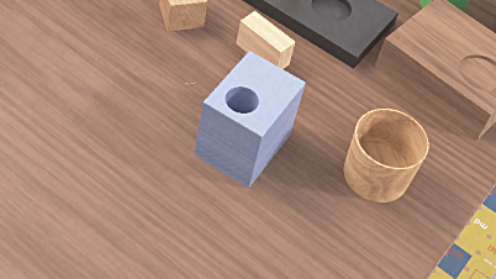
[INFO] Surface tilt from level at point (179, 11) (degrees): 90
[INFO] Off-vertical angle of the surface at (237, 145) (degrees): 0
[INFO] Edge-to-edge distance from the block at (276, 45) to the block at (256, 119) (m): 0.048
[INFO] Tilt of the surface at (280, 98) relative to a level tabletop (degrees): 1
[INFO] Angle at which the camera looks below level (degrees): 53
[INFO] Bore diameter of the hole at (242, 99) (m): 0.026
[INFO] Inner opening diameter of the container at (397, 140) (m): 0.055
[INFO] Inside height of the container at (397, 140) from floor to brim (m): 0.041
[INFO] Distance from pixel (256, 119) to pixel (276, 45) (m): 0.121
